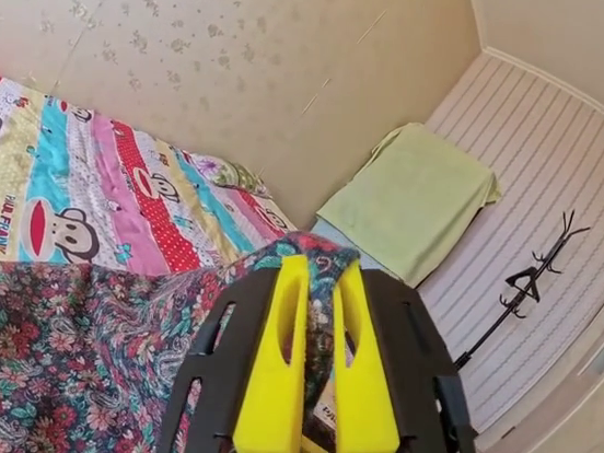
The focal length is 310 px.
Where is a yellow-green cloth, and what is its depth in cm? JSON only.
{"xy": [416, 194], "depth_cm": 195.4}
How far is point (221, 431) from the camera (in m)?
0.063
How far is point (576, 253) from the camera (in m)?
1.655
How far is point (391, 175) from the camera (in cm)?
203.2
